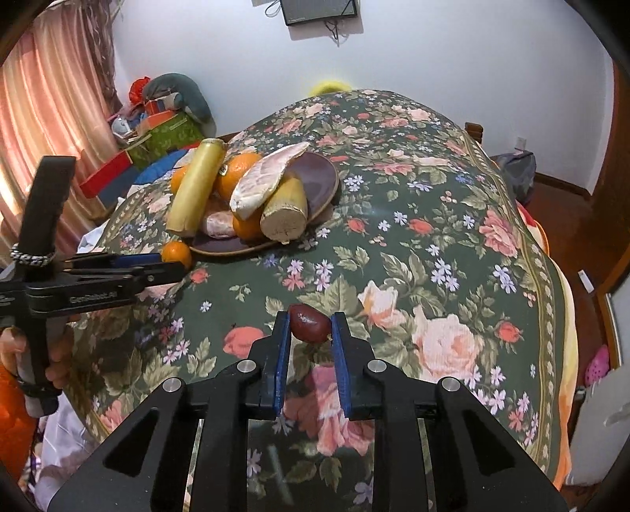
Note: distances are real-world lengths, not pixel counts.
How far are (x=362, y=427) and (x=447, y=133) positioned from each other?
536 millimetres

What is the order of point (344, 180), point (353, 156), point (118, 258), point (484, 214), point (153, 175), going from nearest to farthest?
point (118, 258) → point (484, 214) → point (344, 180) → point (353, 156) → point (153, 175)

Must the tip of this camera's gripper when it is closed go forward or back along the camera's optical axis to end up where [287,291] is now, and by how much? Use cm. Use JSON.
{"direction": "forward", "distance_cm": 4.7}

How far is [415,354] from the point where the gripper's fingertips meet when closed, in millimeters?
70

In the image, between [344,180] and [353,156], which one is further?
[353,156]

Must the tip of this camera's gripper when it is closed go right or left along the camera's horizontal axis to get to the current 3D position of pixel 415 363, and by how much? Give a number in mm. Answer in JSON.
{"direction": "right", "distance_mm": 65}

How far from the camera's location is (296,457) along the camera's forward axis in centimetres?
9.7

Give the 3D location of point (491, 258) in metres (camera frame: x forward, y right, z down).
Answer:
(0.172, 0.164, -0.002)

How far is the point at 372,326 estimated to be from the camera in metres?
0.148

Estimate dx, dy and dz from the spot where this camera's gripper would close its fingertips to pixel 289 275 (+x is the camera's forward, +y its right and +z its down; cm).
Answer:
(5.6, -1.6, -2.6)

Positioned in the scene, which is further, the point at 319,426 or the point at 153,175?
the point at 153,175

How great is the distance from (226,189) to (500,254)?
283 mm

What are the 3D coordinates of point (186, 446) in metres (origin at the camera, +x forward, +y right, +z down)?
(0.048, -0.035, 0.053)

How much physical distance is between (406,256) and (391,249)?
0.013 metres

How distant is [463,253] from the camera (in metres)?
0.180

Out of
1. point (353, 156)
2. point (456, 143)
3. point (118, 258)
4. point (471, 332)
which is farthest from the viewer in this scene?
point (456, 143)

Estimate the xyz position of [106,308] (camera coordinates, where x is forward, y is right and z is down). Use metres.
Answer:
(0.113, -0.128, 0.030)

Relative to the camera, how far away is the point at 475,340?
13.4cm

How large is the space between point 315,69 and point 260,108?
45.6cm

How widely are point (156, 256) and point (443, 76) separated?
152.8 centimetres

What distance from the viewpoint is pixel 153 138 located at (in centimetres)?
118.6

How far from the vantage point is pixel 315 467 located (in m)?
0.092

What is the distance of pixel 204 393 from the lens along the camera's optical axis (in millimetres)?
62

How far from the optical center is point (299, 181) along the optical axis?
0.705ft

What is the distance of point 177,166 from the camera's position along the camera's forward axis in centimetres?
90.3

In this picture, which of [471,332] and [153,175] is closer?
[471,332]
